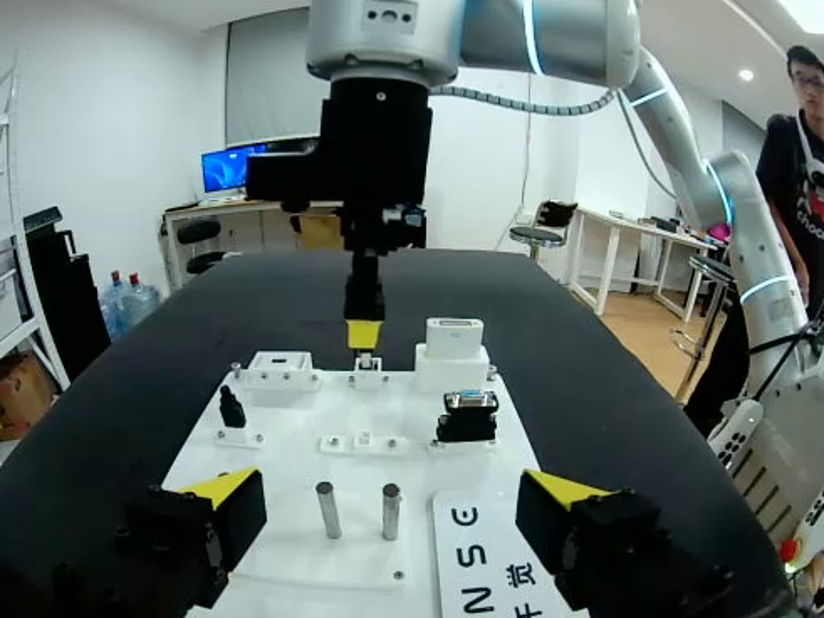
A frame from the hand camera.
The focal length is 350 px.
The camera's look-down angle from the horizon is 22 degrees.
